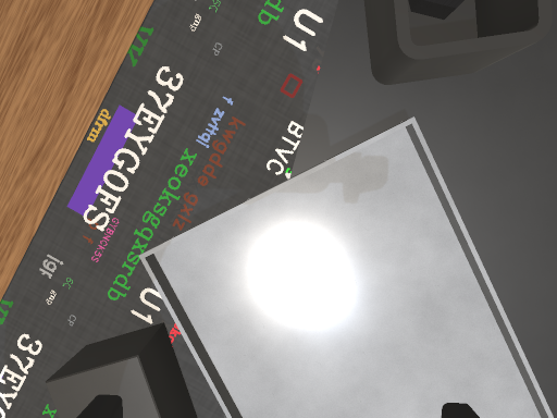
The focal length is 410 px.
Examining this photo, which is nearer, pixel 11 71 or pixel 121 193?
pixel 121 193

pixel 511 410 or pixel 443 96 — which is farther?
pixel 511 410

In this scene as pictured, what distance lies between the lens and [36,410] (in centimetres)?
31.0

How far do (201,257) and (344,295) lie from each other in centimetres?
10.4

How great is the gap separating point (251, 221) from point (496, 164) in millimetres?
172

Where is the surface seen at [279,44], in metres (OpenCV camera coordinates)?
(0.000, -0.111, 0.274)

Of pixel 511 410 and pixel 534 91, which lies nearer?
pixel 534 91

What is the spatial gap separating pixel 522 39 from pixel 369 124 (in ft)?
0.325

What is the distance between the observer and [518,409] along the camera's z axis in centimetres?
29.4

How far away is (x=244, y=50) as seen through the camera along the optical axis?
276 millimetres

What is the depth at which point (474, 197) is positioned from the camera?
281mm

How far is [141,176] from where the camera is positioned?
28.7 centimetres

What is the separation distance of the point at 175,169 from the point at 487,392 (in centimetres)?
27.4

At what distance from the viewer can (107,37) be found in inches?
45.43

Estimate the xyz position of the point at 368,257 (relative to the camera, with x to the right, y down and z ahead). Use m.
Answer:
(0.063, 0.034, 0.285)

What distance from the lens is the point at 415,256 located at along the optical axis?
0.284 meters

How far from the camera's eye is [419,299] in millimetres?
287
